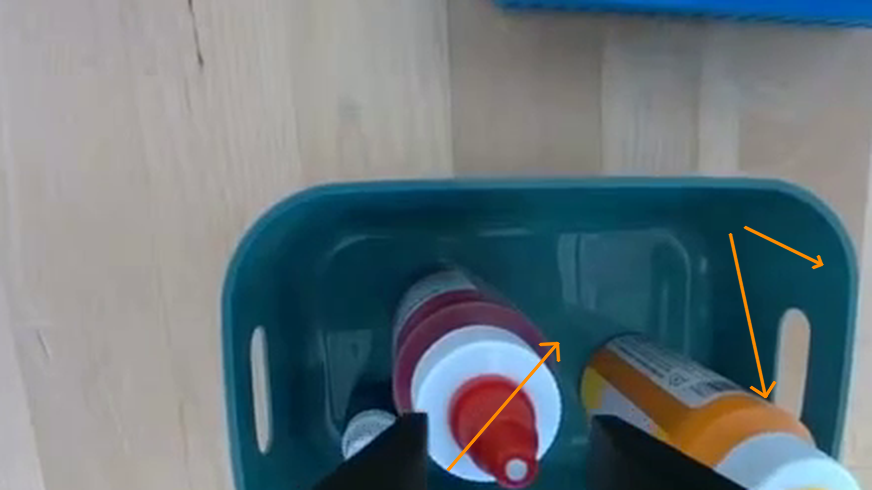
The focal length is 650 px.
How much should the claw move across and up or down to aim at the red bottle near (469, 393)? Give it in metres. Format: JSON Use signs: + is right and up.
{"right_m": -0.008, "up_m": 0.006}
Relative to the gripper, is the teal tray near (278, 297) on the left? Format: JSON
{"answer": true}
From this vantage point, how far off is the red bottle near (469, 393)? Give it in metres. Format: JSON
{"answer_m": 0.112}
